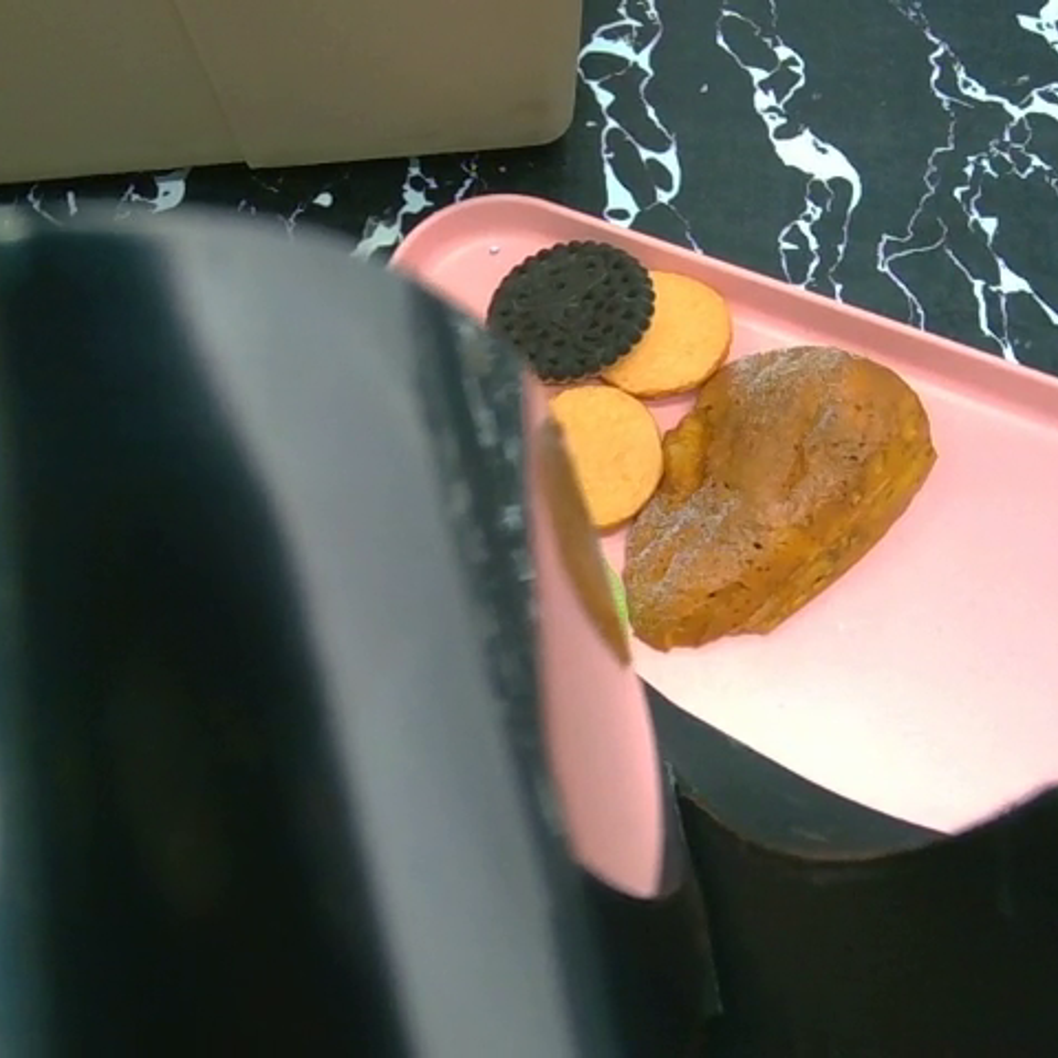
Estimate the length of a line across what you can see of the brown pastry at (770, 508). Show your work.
True size: about 5.7 cm
Edge pixels: (684, 422), (838, 576)
Size in pixels = sqrt((838 - 684)^2 + (576 - 422)^2) = 218 px
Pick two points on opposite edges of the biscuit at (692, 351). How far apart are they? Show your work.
True size: about 2.3 cm
Edge pixels: (646, 328), (719, 365)
Size in pixels = sqrt((719 - 646)^2 + (365 - 328)^2) = 82 px
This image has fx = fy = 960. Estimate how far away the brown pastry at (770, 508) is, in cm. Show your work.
Distance = focal length * true size / size in pixels = 960 * 5.7 / 218 = 25.1 cm
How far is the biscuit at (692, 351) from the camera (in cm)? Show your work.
Distance = focal length * true size / size in pixels = 960 * 2.3 / 82 = 26.9 cm
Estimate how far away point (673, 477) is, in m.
0.259
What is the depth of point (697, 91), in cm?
31.4
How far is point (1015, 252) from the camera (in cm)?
28.0
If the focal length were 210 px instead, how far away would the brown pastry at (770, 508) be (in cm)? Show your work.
Distance = focal length * true size / size in pixels = 210 * 5.7 / 218 = 5.5 cm
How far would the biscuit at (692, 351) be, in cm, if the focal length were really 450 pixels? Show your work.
Distance = focal length * true size / size in pixels = 450 * 2.3 / 82 = 12.6 cm
